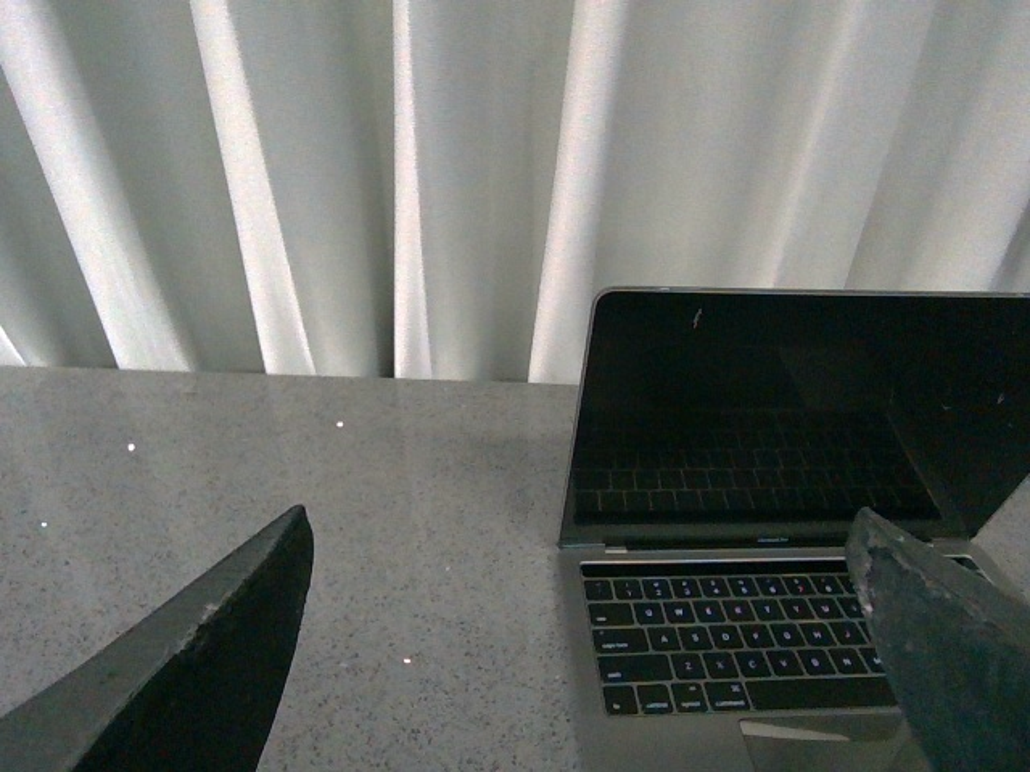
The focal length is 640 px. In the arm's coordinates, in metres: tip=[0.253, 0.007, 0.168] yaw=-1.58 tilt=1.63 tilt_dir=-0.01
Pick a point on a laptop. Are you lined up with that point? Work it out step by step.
Laptop: pixel (757, 531)
Spot straight below the gripper: below the image
Offset right in the image ≈ 0.163 m
Offset up in the image ≈ 0.264 m
Image right, in the arm's axes = (cos(yaw), sin(yaw)) = (cos(-1.58), sin(-1.58)) = (-0.009, -1.000)
Image up, in the arm's axes = (-sin(yaw), cos(yaw)) = (1.000, -0.009)
Move = offset right × image right + offset up × image up = 0.163 × (-0.009, -1.000) + 0.264 × (1.000, -0.009) = (0.263, -0.165) m
New position = tip + move = (0.253, 0.007) + (0.263, -0.165) = (0.516, -0.158) m
Distance to move = √(0.263² + (-0.165)²) = 0.310 m
Lined up (within 0.02 m)? 0.310 ≥ 0.02, so no
